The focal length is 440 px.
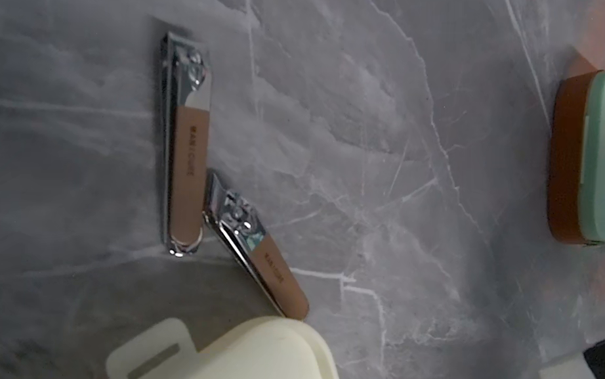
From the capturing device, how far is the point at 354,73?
0.188 metres

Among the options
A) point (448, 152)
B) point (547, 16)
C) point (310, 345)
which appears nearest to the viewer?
point (310, 345)

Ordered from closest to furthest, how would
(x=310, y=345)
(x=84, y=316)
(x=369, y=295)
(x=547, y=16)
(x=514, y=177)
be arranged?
(x=84, y=316), (x=310, y=345), (x=369, y=295), (x=514, y=177), (x=547, y=16)

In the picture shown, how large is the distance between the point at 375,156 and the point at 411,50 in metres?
0.053

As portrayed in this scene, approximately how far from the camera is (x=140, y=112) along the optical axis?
0.422 ft

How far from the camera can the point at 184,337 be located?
13.0 centimetres

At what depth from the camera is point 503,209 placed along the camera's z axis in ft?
0.886

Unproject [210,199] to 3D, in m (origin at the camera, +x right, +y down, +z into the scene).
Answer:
(-0.028, 0.004, 0.135)

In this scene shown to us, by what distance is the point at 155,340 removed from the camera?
12.4 centimetres

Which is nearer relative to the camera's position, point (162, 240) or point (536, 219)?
point (162, 240)

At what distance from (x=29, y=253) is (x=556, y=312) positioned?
1.134 feet

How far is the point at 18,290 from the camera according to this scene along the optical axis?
10.4cm

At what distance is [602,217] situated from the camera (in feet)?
1.005

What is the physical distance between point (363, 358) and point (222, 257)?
8.1cm

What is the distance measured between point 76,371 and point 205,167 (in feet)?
0.209

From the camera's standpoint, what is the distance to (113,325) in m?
0.117

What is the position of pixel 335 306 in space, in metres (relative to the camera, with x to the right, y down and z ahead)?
(0.013, 0.045, 0.173)

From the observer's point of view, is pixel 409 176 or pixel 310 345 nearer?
pixel 310 345

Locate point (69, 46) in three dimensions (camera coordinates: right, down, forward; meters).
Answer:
(-0.059, -0.033, 0.119)

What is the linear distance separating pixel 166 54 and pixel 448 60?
15.3 cm

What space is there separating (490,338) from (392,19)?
176mm

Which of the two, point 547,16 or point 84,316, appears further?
point 547,16

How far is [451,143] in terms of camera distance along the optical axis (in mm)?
234
